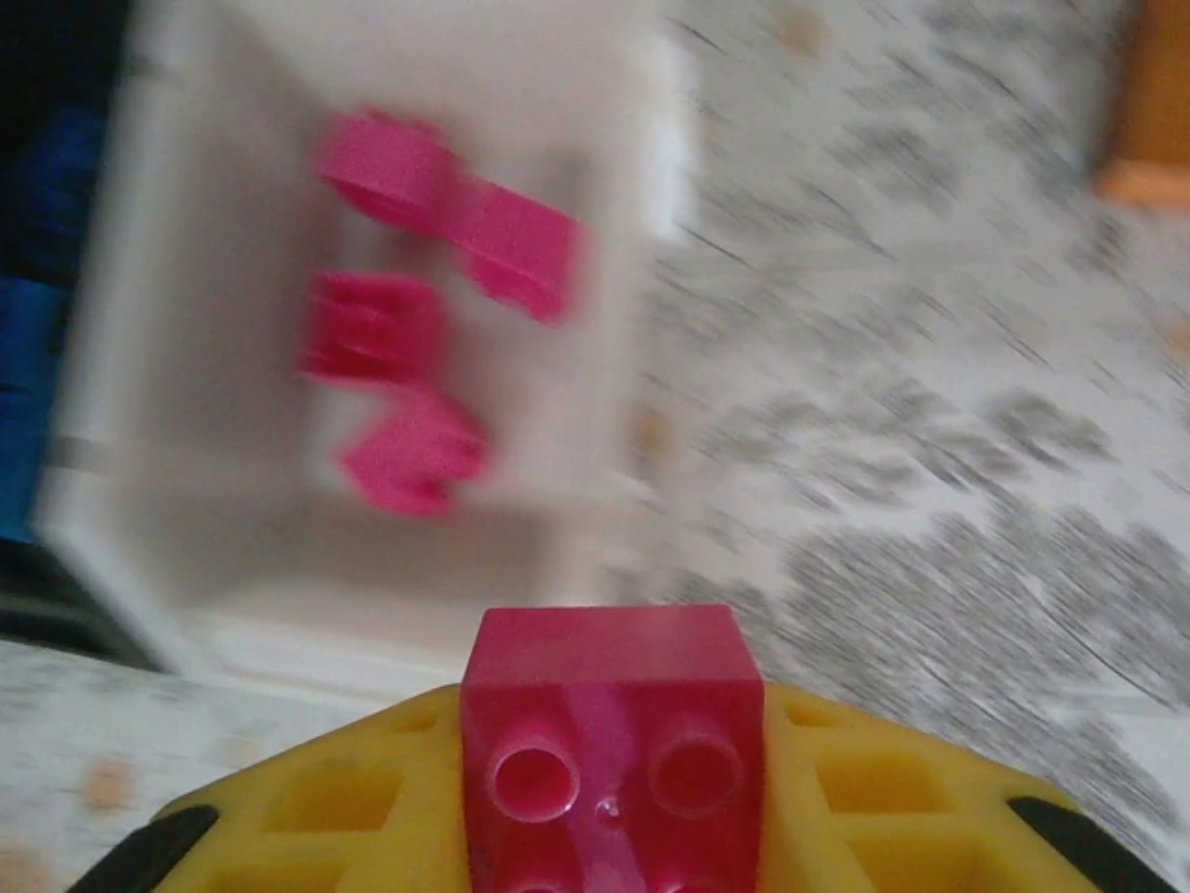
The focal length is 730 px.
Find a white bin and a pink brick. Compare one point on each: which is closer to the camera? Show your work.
White bin: pixel (205, 512), depth ≈ 18.7 cm
Pink brick: pixel (614, 745), depth ≈ 7.2 cm
Compare the depths: 7.2 < 18.7
Closer to the camera: pink brick
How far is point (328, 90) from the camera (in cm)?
21.0
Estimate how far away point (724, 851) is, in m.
0.073
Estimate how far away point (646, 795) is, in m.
0.072
